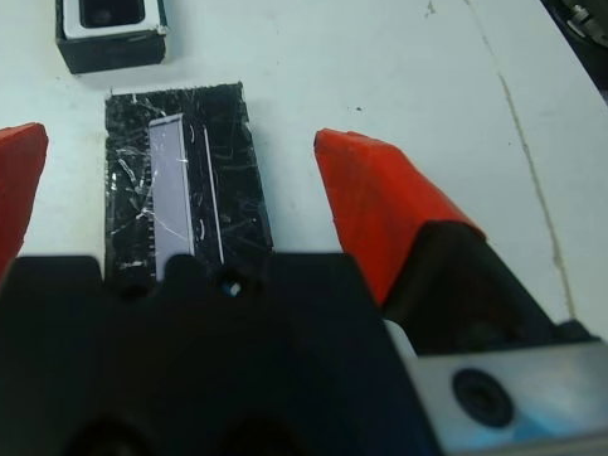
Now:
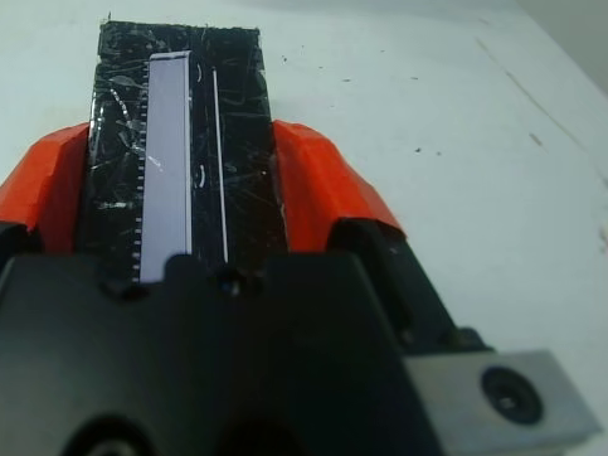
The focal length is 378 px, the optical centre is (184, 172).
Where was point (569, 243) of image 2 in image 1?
[397, 8]
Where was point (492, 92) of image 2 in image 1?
out of view
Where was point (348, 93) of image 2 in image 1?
out of view
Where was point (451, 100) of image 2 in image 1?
out of view
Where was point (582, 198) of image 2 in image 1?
out of view
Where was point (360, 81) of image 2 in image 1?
out of view
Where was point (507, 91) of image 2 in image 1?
out of view
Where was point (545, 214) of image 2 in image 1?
out of view
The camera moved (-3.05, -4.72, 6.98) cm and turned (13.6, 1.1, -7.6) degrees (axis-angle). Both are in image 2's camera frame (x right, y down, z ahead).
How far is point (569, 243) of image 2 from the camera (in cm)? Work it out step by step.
Match in image 1: (397, 8)
Lens distortion: too large to triangulate
Estimated depth ≈ 13.5 cm
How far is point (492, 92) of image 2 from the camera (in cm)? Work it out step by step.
Match in image 1: out of view, so can't triangulate
Estimated depth ≈ 18.4 cm
